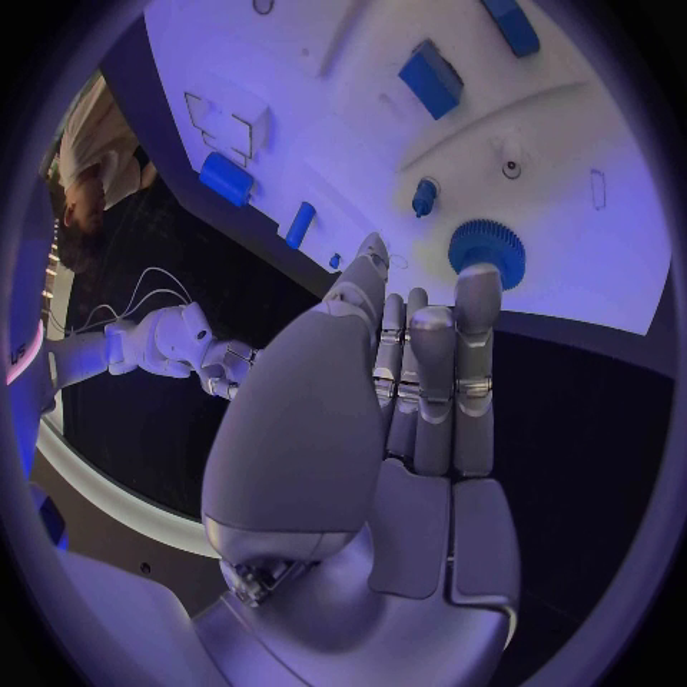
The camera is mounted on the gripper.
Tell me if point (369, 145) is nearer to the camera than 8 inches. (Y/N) Y.
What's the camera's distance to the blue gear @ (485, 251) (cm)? I'd say 10.8 centimetres.
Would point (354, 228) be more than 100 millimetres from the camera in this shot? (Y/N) Y.
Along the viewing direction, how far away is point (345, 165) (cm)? 12.1 centimetres, roughly.
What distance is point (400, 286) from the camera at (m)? Its depth is about 0.276 metres.
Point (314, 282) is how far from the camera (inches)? Roughly 18.7 inches.
